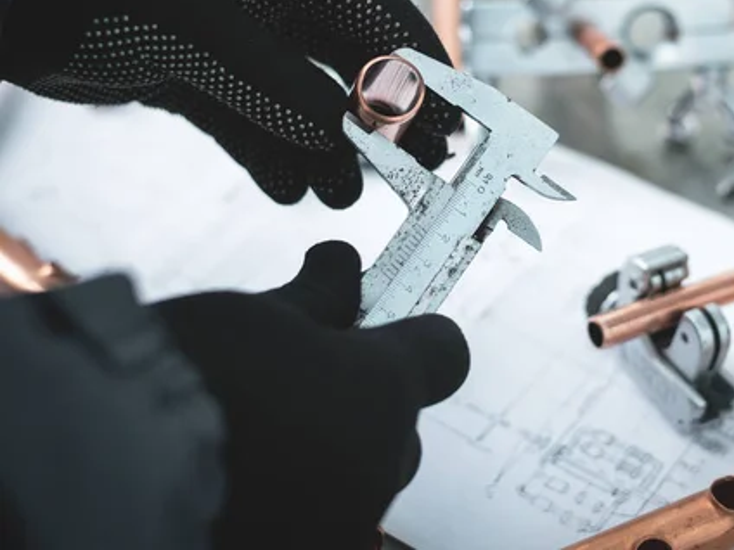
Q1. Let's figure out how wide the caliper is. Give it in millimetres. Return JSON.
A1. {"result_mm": 76}

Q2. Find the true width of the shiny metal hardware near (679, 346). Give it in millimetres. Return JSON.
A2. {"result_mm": 37}

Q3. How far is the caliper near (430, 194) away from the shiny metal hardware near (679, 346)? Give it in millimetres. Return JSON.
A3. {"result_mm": 114}

